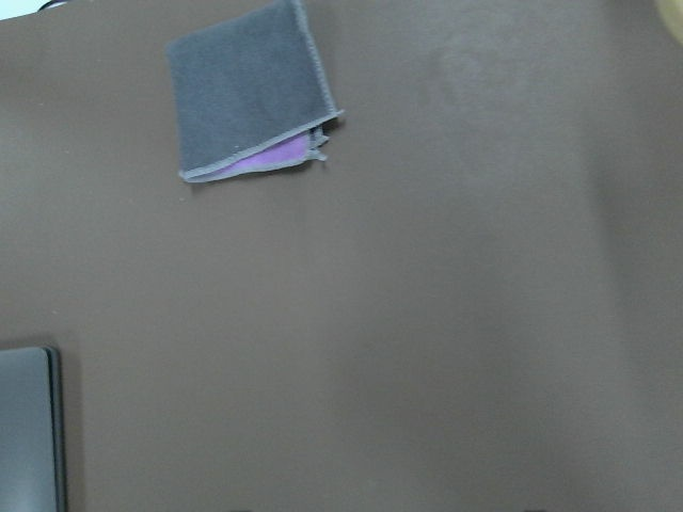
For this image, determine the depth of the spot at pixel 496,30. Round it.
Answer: Approximately 0.35 metres.
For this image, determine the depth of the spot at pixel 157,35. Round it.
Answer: Approximately 0.42 metres.
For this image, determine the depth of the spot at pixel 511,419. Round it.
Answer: Approximately 0.32 metres.
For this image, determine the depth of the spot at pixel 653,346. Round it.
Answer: Approximately 0.30 metres.
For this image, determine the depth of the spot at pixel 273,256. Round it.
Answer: Approximately 0.38 metres.
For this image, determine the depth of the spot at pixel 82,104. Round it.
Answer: Approximately 0.44 metres.
